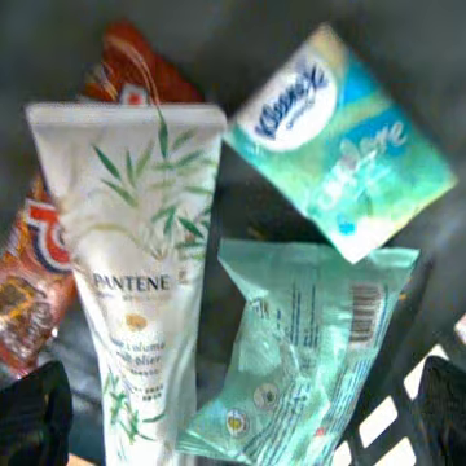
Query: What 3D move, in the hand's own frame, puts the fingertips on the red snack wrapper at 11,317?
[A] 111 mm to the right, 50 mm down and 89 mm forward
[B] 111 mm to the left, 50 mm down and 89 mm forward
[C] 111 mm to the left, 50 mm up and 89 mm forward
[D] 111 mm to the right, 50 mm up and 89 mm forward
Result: [B]
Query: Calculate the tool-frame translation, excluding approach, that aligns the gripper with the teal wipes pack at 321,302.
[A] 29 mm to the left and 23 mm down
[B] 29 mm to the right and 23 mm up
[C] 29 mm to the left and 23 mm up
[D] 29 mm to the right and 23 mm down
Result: [D]
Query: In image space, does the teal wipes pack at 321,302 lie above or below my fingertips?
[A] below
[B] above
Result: [B]
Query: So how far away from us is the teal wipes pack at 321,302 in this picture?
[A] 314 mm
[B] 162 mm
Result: [B]
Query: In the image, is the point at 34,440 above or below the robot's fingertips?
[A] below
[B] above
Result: [A]
